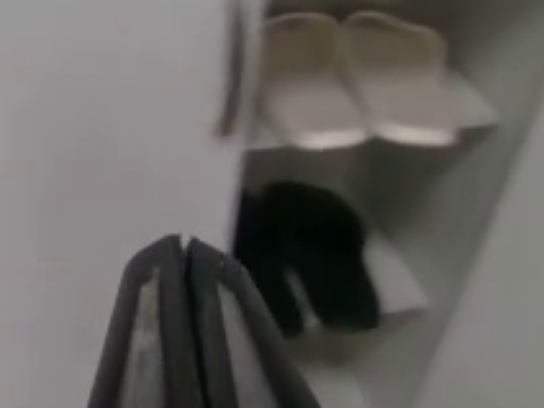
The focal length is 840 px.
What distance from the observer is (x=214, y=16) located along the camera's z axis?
0.453 m

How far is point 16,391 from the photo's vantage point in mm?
568

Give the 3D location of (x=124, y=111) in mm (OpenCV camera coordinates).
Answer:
(-82, -51, 465)

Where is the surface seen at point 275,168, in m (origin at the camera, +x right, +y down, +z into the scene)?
(0.000, -0.034, 0.863)

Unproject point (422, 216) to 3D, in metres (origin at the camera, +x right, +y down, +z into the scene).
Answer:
(0.128, 0.013, 0.786)

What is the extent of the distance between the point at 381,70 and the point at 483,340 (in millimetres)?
229

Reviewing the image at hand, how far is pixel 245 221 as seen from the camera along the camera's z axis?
2.630ft

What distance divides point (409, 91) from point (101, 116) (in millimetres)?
265

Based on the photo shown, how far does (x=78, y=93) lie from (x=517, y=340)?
0.407 meters

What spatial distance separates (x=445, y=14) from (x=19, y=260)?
1.347ft

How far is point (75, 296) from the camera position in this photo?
0.535m

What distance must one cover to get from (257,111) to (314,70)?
0.190 feet

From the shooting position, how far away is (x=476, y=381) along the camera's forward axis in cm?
72.5

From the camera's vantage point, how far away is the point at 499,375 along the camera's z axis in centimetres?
70.6

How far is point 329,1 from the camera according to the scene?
77.8 centimetres

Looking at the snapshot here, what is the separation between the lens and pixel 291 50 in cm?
65.2

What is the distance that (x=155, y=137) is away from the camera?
483 millimetres
